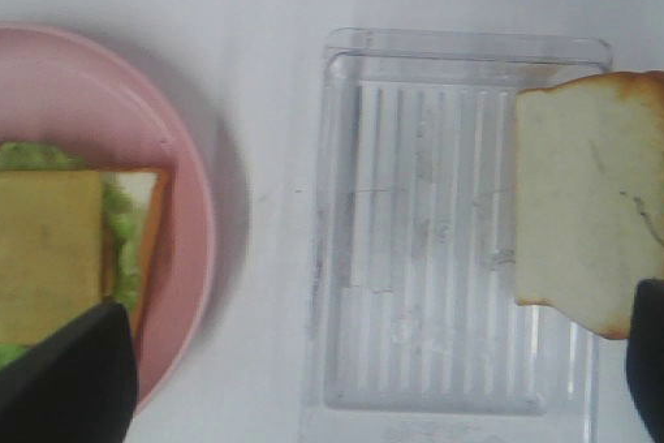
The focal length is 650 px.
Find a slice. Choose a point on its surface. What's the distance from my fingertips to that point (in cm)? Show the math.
Where the fingertips would meet: pixel (371, 339), depth ≈ 12.0 cm
Slice: pixel (622, 154), depth ≈ 24.4 cm
Forward = object depth - fingertip depth = 24.4 - 12.0 = 12.4 cm
Right of the fingertips ≈ 9.4 cm
Down from the fingertips ≈ -3.7 cm
Distance = √(forward² + right² + down²) = √(12.4² + 9.4² + (-3.7)²) = 16.0 cm
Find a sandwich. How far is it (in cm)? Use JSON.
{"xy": [55, 235], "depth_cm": 31.0}
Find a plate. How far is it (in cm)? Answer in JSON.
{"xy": [29, 82], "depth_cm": 33.4}
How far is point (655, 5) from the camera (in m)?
0.34
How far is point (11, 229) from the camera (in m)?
0.31
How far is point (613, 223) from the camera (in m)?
0.25
